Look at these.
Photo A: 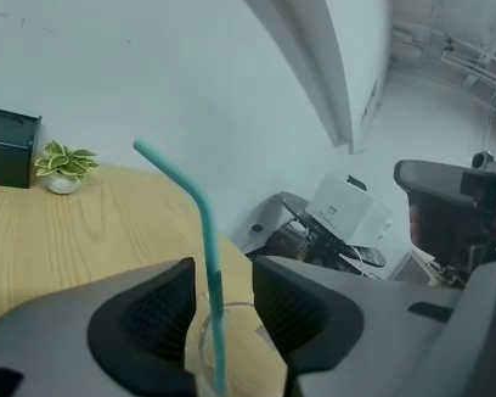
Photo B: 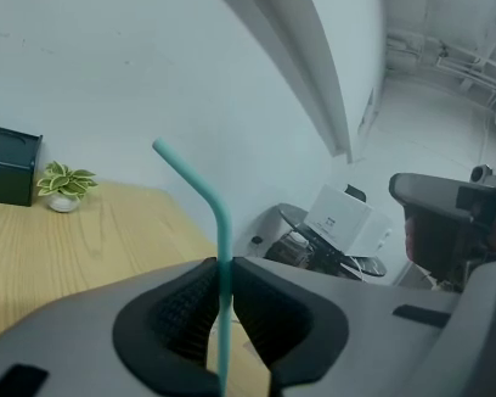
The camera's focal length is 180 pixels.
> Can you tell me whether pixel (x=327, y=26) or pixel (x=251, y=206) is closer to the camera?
pixel (x=327, y=26)
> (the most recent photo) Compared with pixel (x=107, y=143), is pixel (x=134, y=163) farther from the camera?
yes
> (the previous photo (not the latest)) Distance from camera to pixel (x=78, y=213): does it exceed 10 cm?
yes
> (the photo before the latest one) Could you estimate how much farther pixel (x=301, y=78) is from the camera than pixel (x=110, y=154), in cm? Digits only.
43.0
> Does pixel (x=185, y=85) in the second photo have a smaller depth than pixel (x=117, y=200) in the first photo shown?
no
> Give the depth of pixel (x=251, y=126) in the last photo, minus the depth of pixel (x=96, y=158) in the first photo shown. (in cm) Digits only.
36.1
